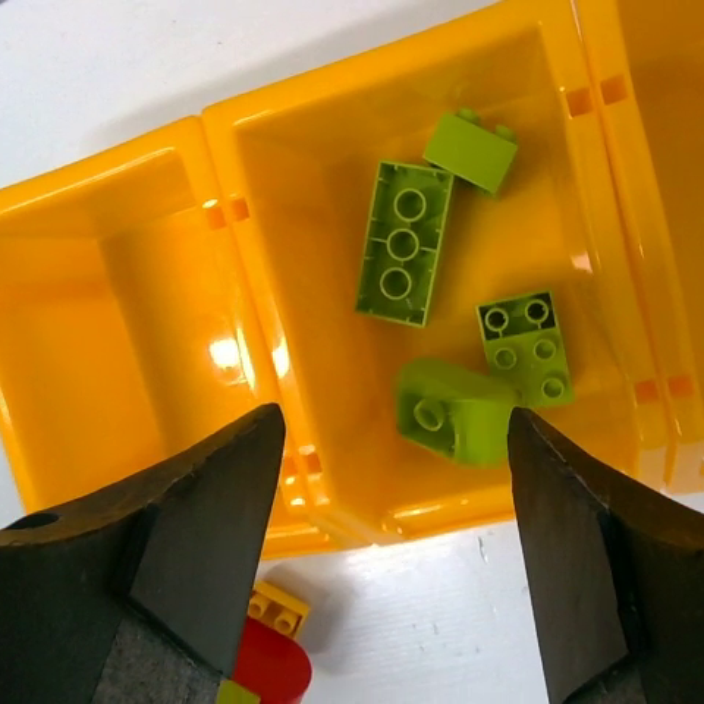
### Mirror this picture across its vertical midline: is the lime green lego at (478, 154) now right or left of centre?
left

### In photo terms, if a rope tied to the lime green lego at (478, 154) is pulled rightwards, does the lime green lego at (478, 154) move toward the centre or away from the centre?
away from the centre

